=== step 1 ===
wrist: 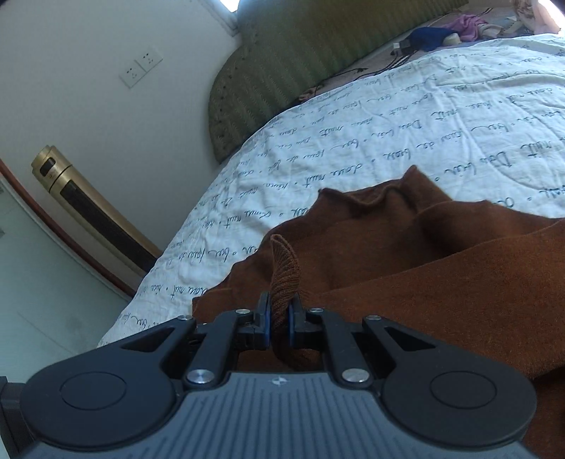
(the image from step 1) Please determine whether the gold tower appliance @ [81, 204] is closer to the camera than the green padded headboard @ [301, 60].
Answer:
yep
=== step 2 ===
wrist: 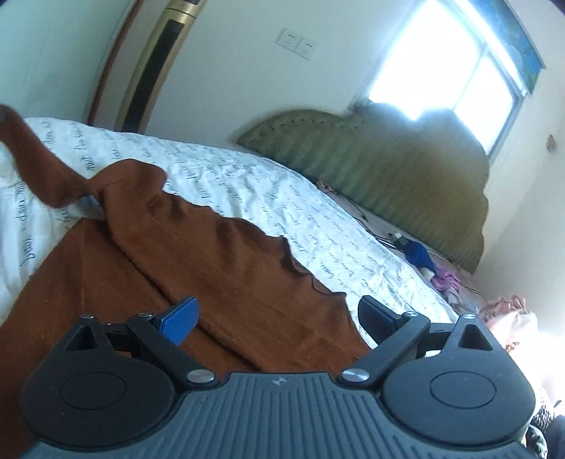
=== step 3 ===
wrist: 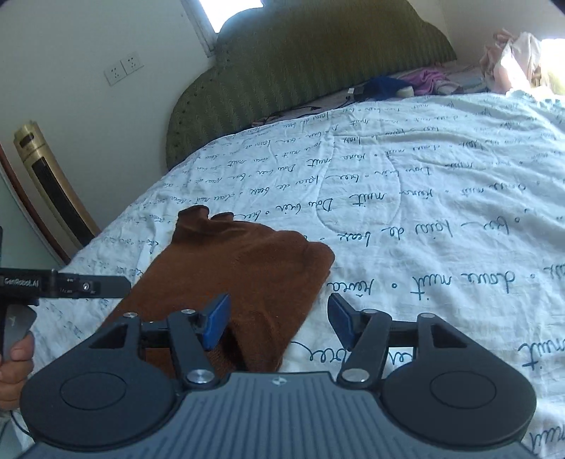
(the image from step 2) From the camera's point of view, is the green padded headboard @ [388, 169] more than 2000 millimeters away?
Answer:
nope
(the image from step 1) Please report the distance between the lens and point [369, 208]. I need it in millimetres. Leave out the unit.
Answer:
254
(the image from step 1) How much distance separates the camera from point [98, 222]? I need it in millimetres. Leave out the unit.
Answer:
746
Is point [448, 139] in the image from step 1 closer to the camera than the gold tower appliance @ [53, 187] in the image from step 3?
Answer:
yep
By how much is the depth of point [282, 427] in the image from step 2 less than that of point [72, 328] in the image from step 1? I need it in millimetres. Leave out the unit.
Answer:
628
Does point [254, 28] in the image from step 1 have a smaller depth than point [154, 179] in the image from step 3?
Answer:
yep
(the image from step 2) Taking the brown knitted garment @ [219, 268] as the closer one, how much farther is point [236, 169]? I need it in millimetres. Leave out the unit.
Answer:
289
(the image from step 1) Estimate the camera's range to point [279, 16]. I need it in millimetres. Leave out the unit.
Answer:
797
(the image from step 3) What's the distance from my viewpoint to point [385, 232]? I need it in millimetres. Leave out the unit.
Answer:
245
